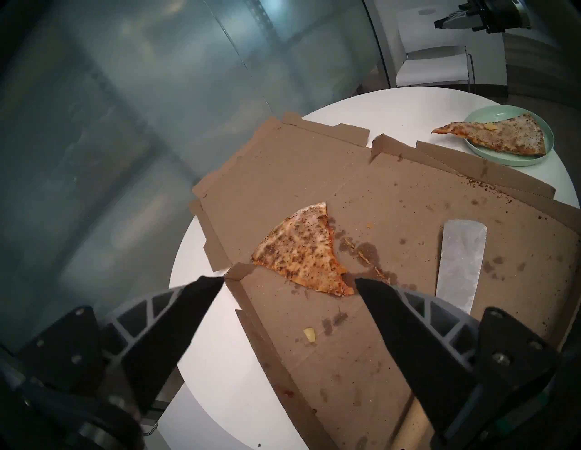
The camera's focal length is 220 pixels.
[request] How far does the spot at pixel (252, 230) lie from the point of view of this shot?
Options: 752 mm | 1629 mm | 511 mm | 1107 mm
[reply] 511 mm
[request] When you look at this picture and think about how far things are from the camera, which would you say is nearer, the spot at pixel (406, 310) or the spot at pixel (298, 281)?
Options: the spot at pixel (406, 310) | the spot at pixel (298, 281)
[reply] the spot at pixel (406, 310)
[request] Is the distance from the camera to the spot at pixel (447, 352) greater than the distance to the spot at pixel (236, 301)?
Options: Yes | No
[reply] No
